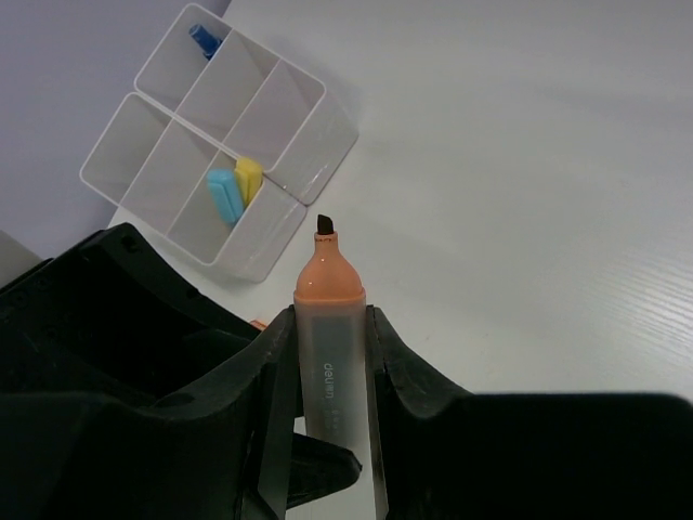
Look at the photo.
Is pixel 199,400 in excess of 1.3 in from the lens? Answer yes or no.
yes
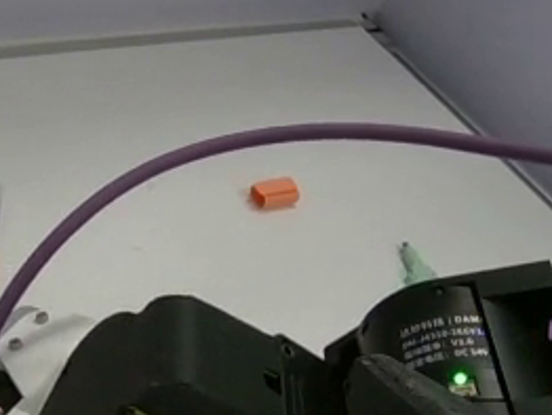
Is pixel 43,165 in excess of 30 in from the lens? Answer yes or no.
no
